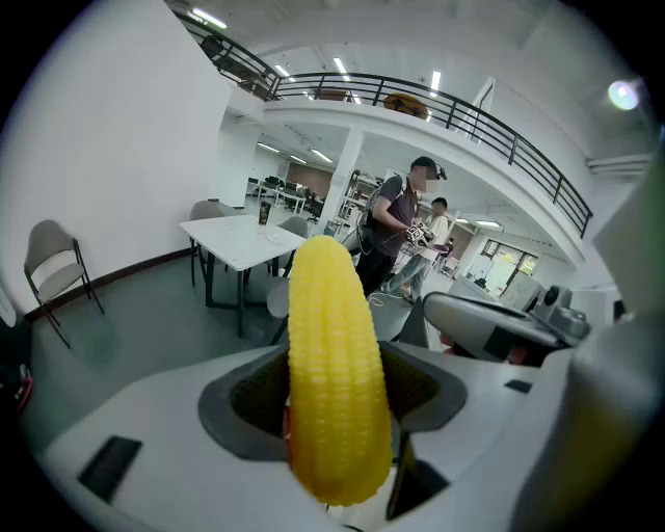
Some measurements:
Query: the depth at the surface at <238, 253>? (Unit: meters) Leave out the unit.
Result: 0.73
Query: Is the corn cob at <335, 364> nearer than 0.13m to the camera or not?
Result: yes
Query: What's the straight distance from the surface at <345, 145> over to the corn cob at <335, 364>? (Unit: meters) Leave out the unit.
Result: 3.11
